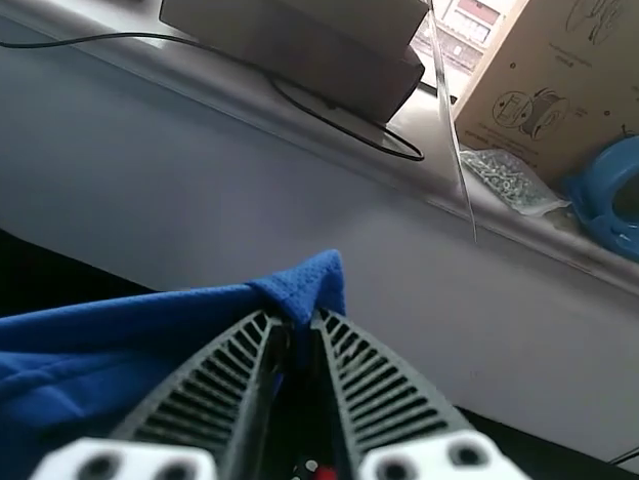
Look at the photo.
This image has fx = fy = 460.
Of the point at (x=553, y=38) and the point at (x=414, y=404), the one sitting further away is the point at (x=553, y=38).
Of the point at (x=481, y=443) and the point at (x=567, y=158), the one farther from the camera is the point at (x=567, y=158).
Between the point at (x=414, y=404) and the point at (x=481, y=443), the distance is 1.5 cm.
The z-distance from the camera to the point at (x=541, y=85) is 40.8 cm.
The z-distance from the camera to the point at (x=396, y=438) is 8.3 cm.
